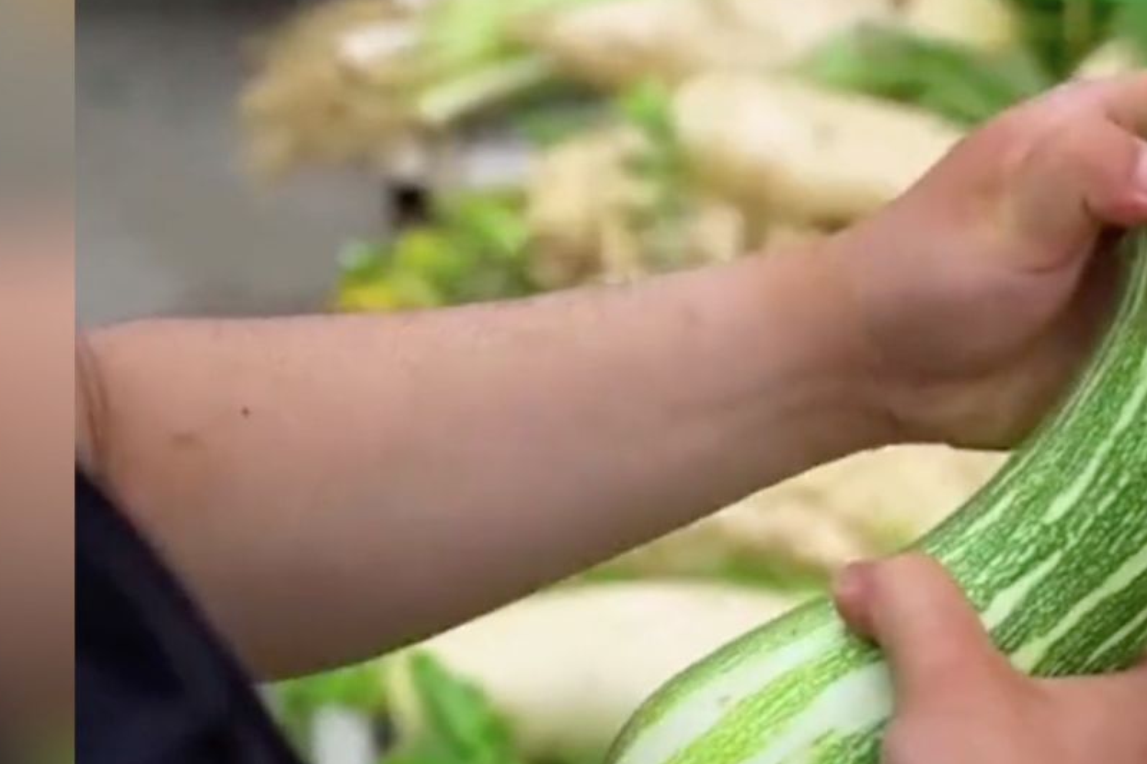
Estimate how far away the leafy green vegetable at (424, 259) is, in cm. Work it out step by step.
Edges: (342, 266), (530, 242)
Actual size ≈ 11.6 cm
Size in the image = sqrt((530 - 342)^2 + (266 - 242)^2) = 190 px
Focal length ≈ 2080 px
Depth = focal length * actual size / size in the image = 2080 * 11.6 / 190 = 127.0 cm
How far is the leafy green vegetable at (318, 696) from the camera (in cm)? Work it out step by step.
Edges: (267, 695), (386, 695)
Actual size ≈ 6.3 cm
Size in the image = 386 - 267 = 119 px
Depth = focal length * actual size / size in the image = 2080 * 6.3 / 119 = 110.1 cm
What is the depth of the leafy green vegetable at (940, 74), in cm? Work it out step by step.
Edges: (815, 54), (1033, 94)
Actual size ≈ 13.6 cm
Size in the image = sqrt((1033 - 815)^2 + (94 - 54)^2) = 222 px
Depth = focal length * actual size / size in the image = 2080 * 13.6 / 222 = 127.4 cm
